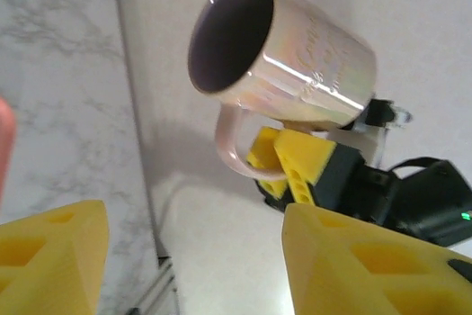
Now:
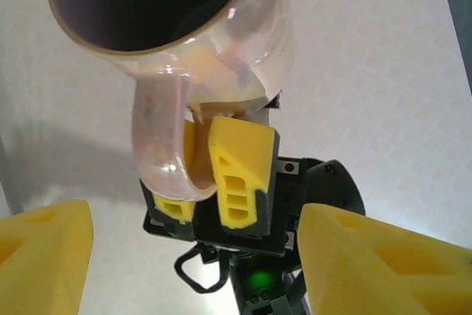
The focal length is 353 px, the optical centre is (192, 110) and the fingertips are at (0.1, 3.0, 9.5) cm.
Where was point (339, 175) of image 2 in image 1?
[452, 178]
